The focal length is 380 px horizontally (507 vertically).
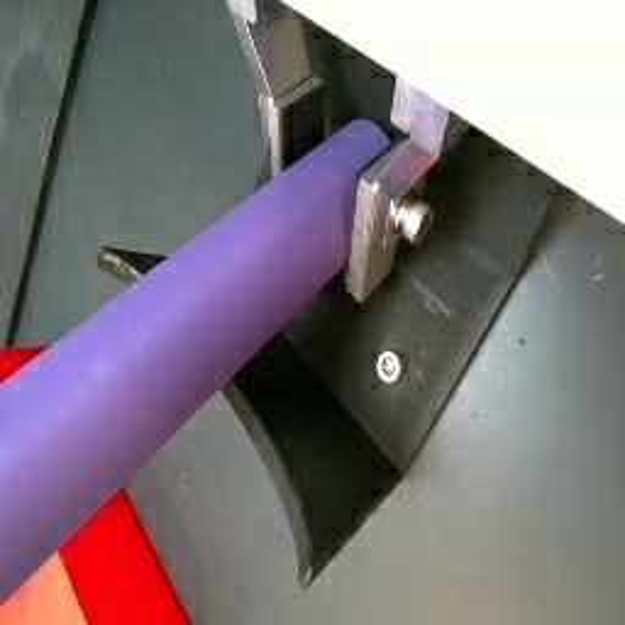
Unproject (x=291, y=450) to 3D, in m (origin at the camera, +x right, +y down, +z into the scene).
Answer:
(-0.004, 0.033, 0.126)

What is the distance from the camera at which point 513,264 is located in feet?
0.43

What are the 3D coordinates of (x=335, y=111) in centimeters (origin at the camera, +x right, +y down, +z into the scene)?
(1.3, -6.6, 16.4)

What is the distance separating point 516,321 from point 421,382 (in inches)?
1.50

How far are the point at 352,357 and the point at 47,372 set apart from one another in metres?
0.11

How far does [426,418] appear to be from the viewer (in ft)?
0.49

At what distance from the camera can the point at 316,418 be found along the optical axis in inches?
5.83

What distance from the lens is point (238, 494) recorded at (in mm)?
211

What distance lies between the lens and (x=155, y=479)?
0.822 feet

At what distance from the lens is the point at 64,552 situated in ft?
0.73

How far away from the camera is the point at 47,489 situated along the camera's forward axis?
91 millimetres

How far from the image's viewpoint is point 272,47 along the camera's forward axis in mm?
132

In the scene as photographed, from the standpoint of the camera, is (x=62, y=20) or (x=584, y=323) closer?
(x=584, y=323)

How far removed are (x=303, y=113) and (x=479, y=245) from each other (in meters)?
0.07

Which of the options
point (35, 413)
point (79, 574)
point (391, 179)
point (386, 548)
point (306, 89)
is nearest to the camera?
point (35, 413)

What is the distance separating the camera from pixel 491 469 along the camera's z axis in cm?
14.3

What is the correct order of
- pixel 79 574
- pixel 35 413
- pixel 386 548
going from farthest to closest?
1. pixel 79 574
2. pixel 386 548
3. pixel 35 413

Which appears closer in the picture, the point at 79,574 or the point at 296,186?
the point at 296,186

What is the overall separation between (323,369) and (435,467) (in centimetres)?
5.6

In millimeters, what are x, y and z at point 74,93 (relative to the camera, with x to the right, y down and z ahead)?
(-186, -134, 305)

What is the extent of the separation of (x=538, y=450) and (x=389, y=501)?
6.0cm

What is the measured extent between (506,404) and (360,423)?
0.187ft

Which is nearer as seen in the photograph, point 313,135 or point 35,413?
point 35,413
